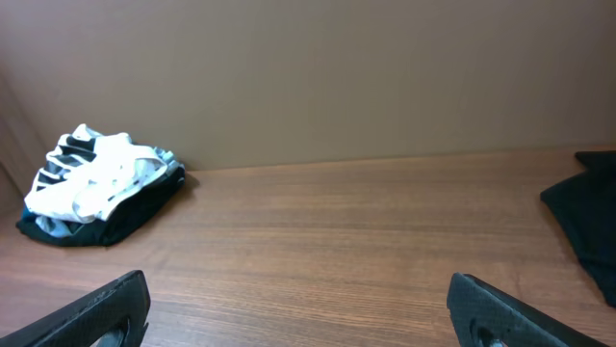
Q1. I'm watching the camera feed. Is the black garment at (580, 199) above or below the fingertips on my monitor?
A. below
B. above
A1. B

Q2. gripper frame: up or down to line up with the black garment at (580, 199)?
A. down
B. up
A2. A

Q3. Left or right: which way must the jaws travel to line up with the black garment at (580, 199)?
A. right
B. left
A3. A

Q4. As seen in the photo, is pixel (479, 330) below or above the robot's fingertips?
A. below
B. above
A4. A

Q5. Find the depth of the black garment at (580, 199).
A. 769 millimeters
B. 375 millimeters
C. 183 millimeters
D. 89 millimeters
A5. B

